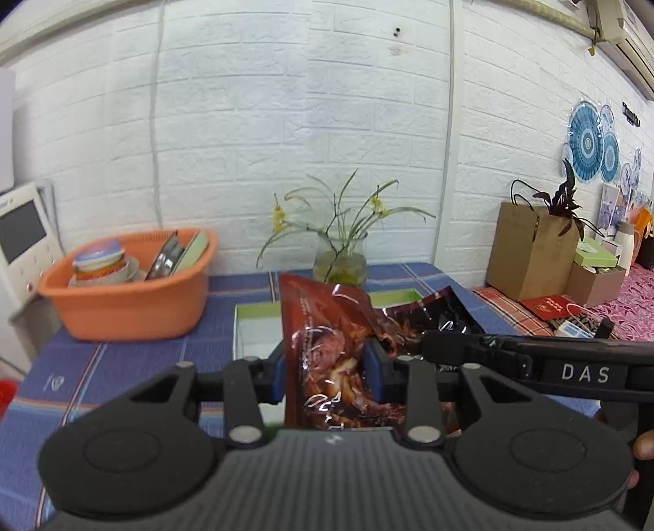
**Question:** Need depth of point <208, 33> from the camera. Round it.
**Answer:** From where the picture was taken, point <208, 33> is about 17 in away.

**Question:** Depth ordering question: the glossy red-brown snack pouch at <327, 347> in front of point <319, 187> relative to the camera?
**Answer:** yes

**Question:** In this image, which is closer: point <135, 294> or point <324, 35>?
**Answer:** Between point <324, 35> and point <135, 294>, the nearer to the camera turns out to be point <135, 294>.

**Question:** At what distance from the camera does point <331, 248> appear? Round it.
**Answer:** Point <331, 248> lies at roughly 23 in from the camera.

